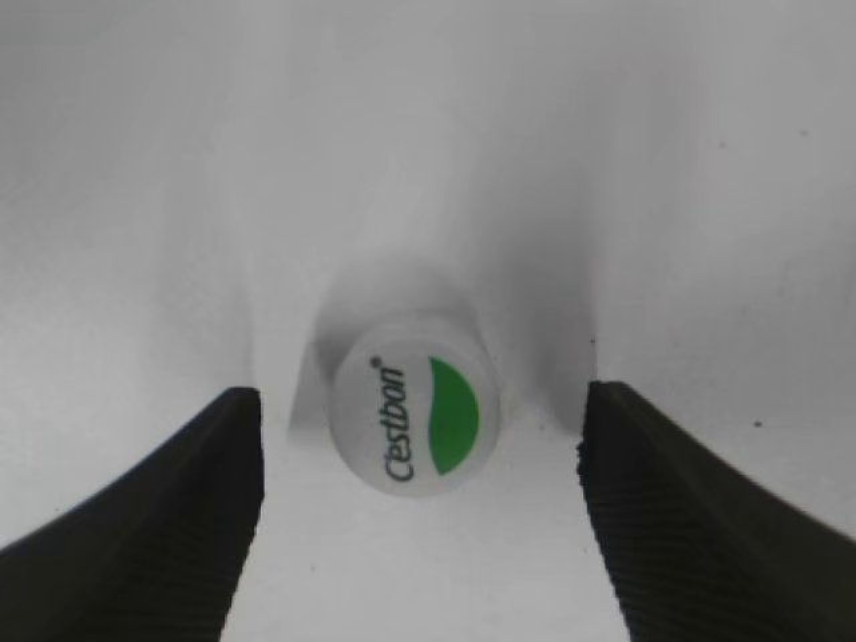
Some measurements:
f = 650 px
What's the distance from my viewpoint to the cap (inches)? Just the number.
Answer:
4.3
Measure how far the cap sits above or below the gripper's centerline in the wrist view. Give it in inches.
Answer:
0.4 up
